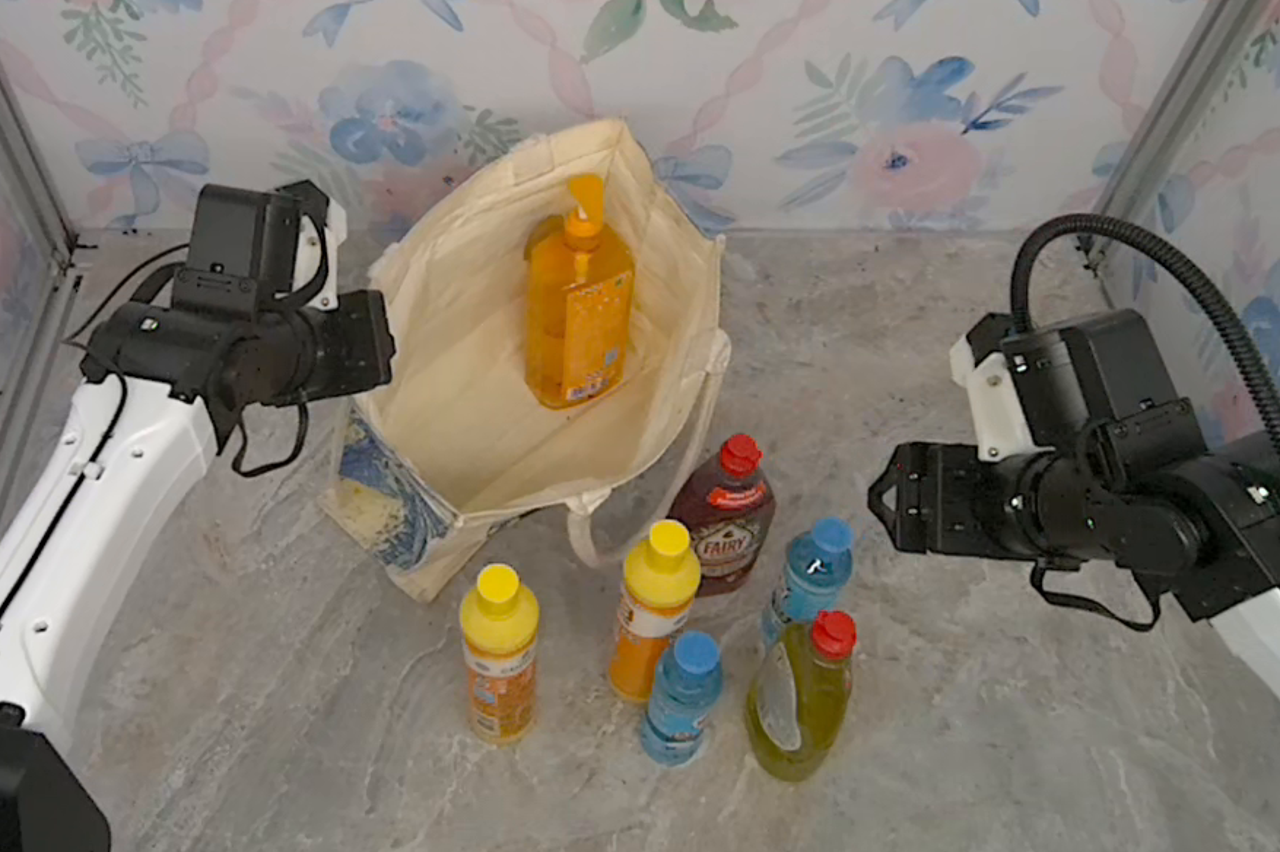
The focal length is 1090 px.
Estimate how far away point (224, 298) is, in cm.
61.6
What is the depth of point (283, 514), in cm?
101.1
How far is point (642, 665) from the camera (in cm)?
84.8
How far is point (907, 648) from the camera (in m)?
0.934
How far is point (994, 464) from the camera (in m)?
0.640
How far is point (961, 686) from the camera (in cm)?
91.3
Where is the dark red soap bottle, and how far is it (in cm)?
(726, 508), 85.5 cm
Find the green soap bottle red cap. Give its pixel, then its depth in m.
(796, 703), 0.784 m
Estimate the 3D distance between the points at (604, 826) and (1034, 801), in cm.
33.7
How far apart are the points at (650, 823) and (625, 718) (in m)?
0.083
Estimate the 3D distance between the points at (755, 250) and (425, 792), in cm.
68.9
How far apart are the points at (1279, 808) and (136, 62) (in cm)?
120.0
